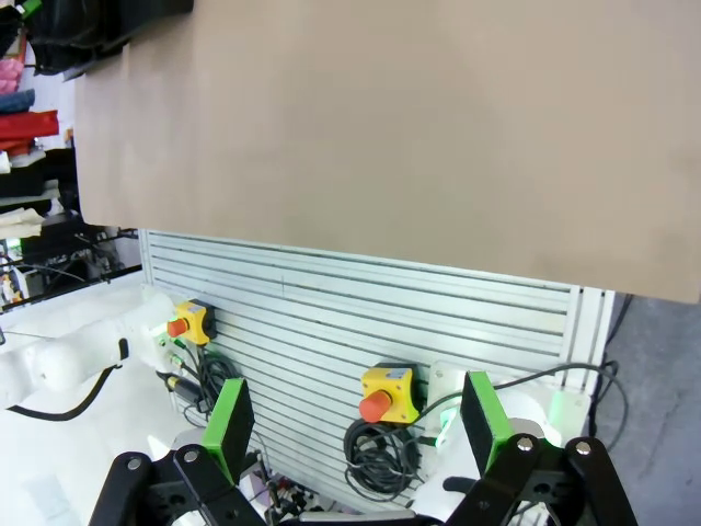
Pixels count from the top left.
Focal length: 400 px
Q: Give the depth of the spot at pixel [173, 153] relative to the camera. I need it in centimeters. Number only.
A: 58.6
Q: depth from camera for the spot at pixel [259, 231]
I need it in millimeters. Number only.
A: 521
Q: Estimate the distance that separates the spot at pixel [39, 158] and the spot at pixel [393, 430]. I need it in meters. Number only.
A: 1.997
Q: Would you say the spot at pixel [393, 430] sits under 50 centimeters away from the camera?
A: no
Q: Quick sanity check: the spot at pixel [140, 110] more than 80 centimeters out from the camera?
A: no
